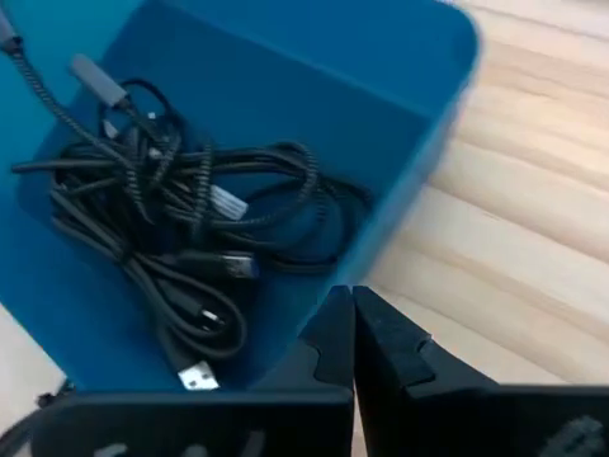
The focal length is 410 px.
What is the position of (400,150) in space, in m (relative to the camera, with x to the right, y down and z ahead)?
(0.049, -0.040, 0.210)

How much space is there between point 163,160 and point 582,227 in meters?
0.20

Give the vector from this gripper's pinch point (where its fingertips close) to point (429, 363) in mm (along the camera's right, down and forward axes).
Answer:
(7, 2, -43)

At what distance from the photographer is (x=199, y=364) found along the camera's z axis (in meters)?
0.19

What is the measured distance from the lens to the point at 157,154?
0.682ft

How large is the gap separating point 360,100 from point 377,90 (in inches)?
0.40

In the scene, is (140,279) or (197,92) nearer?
(140,279)

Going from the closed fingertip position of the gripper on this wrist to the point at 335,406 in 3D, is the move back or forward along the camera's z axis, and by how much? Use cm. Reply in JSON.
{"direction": "back", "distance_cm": 7.4}

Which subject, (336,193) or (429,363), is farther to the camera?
(336,193)

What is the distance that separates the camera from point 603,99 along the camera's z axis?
188 mm

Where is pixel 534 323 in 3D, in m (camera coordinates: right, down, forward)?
(0.099, 0.041, 0.174)

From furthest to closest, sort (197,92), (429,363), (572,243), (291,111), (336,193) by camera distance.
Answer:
(197,92)
(291,111)
(336,193)
(572,243)
(429,363)

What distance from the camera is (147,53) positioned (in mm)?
277

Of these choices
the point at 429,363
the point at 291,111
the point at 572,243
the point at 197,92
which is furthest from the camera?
the point at 197,92

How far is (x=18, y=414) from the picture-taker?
238 millimetres

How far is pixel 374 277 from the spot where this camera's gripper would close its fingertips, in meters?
0.09

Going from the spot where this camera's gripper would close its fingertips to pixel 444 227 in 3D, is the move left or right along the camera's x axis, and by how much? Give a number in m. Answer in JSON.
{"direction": "right", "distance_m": 0.054}

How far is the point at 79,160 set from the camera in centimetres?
21.6

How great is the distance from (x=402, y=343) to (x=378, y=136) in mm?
159

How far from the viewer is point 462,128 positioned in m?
0.20

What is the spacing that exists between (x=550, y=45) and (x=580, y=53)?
0.048ft

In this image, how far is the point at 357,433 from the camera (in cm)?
18.2

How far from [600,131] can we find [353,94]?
0.393 ft

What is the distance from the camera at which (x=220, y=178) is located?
0.23m

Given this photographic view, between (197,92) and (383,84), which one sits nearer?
(383,84)

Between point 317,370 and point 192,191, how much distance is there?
0.517 ft

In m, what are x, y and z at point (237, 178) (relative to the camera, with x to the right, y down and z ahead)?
(-0.037, -0.028, 0.232)
